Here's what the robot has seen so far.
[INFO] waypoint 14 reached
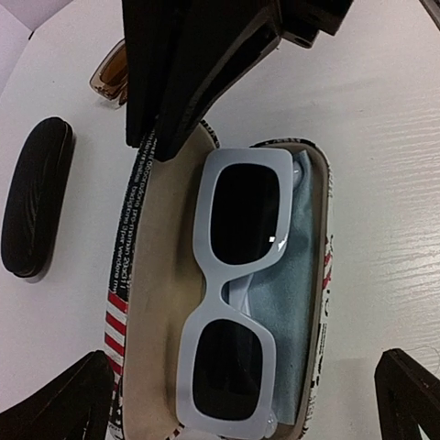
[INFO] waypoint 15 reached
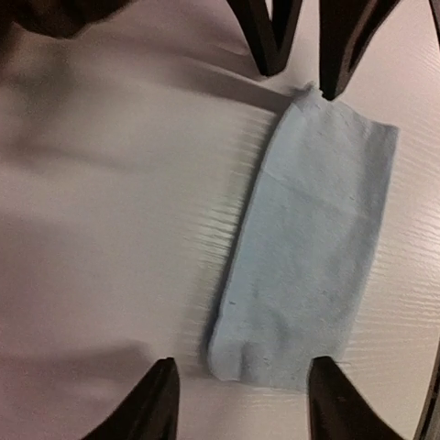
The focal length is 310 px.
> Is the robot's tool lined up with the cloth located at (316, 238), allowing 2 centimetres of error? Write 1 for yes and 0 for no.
0
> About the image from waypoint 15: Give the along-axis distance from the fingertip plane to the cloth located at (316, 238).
Around 5.9 centimetres
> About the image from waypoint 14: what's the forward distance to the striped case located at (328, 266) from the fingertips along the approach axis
Around 5.5 centimetres
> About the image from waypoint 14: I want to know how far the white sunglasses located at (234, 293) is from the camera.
Around 13.7 centimetres
